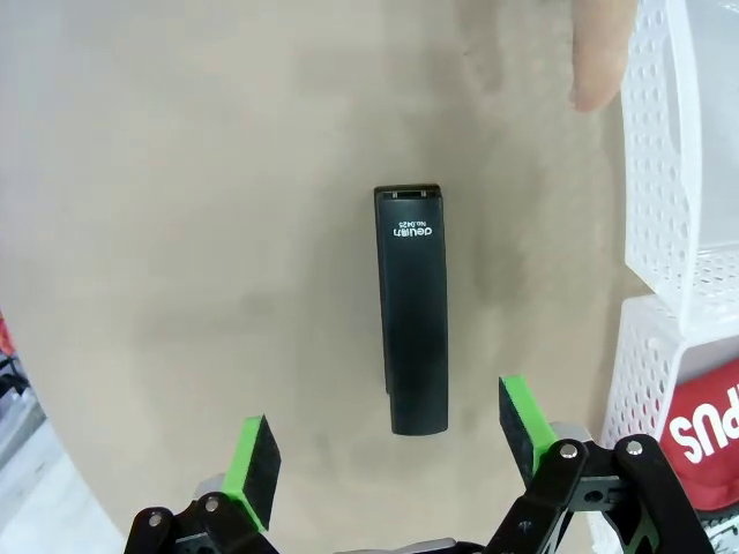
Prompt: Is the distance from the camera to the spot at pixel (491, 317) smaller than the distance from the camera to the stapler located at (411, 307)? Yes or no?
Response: No.

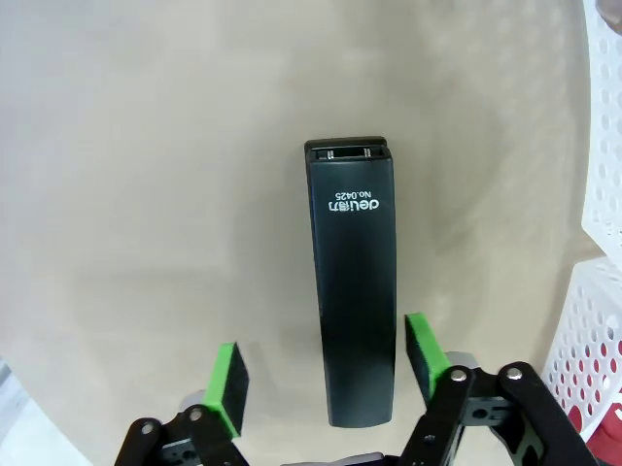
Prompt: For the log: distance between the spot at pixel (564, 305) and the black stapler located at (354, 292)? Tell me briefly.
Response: Just about 15cm.

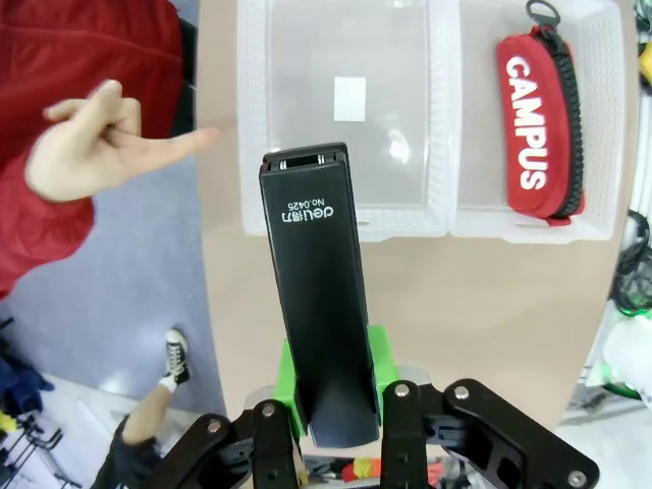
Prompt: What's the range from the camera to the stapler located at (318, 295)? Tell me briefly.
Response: Roughly 12cm.

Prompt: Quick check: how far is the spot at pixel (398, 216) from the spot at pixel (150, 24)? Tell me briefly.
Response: Somewhere around 45cm.

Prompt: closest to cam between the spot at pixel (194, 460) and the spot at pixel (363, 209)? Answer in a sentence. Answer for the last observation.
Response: The nearer one is the spot at pixel (194, 460).

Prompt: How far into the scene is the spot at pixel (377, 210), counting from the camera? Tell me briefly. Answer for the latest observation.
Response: Somewhere near 42cm.

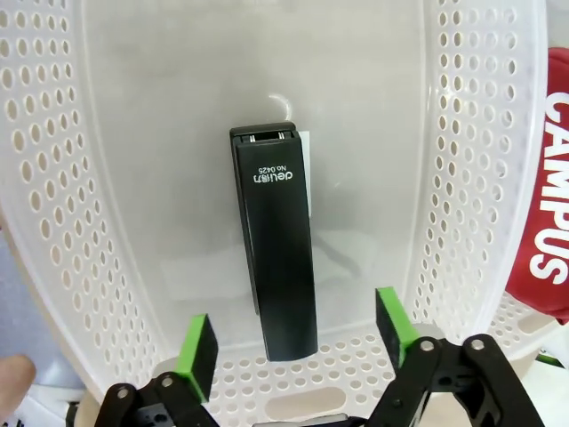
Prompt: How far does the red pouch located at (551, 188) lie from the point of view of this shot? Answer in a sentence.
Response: The camera is 18cm from the red pouch located at (551, 188).

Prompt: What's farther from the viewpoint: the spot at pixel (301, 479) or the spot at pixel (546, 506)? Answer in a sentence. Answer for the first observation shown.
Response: My answer is the spot at pixel (301, 479).

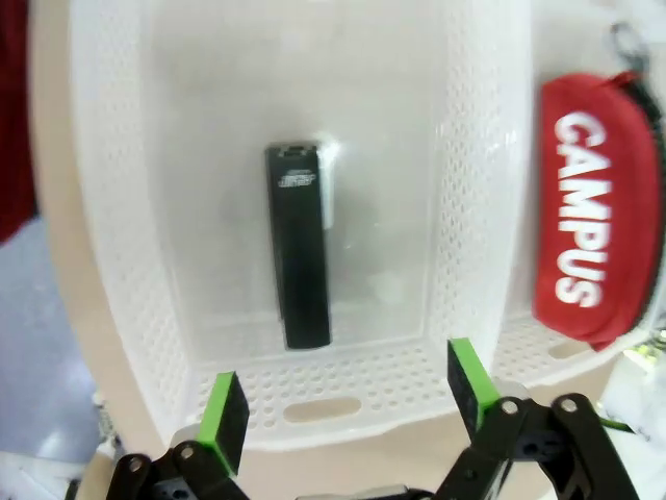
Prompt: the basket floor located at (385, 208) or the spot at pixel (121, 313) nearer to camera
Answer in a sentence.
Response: It's the spot at pixel (121, 313).

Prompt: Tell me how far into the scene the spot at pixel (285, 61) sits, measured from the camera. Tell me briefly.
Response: Roughly 20cm.

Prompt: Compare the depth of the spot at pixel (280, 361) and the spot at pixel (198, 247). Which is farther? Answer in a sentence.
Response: The spot at pixel (280, 361) is farther.

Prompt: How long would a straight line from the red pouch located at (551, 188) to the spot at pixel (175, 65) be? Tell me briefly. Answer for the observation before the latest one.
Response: 25cm

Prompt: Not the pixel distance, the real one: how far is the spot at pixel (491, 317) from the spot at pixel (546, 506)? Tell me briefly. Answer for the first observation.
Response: approx 16cm

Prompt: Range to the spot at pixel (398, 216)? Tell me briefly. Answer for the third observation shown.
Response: Somewhere near 41cm.

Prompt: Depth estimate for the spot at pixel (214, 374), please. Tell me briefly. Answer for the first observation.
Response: About 25cm.

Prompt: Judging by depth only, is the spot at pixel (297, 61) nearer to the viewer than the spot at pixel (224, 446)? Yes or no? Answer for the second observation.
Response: No.

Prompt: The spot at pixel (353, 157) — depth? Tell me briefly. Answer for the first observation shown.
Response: 20cm from the camera.

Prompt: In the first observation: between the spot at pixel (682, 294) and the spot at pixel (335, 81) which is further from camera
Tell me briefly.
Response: The spot at pixel (335, 81), I'd say.

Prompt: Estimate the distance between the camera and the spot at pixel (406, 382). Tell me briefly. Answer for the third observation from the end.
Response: Depth: 11cm.

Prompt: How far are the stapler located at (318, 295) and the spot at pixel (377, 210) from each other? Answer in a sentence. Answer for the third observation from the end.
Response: That's roughly 32cm.

